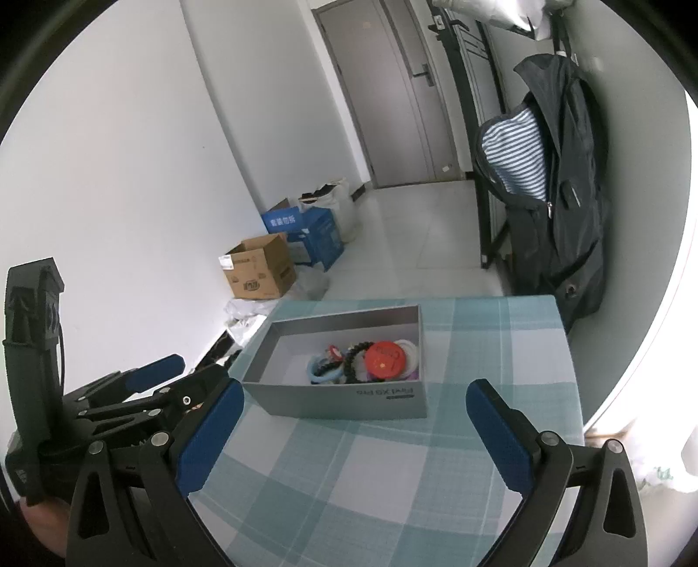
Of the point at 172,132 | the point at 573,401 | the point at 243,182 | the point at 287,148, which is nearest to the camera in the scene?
the point at 573,401

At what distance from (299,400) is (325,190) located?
141.3 cm

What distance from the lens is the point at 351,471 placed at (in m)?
0.209

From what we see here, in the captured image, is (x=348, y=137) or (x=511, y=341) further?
(x=348, y=137)

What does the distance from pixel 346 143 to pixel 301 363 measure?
2.327 metres

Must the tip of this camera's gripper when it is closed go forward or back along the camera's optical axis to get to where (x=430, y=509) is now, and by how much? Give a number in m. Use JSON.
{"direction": "forward", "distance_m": 0.031}

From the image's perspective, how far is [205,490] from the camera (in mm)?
210

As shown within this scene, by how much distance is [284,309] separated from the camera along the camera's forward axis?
0.448 meters

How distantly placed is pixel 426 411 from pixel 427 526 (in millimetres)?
107

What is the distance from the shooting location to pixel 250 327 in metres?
1.033

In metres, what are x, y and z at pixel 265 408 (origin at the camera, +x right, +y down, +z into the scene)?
(-0.102, 0.119, 0.274)

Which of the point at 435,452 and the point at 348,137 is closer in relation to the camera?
the point at 435,452

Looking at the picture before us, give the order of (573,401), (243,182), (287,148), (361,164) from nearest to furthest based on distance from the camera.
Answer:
(573,401), (243,182), (287,148), (361,164)

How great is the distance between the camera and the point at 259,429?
0.885 ft

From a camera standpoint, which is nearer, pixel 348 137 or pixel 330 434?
pixel 330 434

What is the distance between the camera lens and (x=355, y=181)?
228.6 cm

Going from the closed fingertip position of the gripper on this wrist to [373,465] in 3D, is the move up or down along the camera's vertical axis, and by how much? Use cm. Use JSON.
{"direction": "down", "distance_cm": 10.9}

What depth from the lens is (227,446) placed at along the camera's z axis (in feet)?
0.841

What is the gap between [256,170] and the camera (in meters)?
1.268

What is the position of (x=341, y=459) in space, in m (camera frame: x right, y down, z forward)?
(-0.014, 0.147, 0.222)

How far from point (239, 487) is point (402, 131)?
8.222 ft

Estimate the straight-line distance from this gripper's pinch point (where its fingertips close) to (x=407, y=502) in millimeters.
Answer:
139

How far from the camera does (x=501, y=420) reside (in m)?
0.073

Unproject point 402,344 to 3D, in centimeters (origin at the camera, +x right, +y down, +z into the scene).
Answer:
(4.9, 4.5, 28.2)

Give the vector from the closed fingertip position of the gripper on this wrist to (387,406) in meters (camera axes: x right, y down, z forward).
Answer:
(0.027, 0.056, 0.097)

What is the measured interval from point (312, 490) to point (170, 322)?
3.248 ft

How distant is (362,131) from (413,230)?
1.314 meters
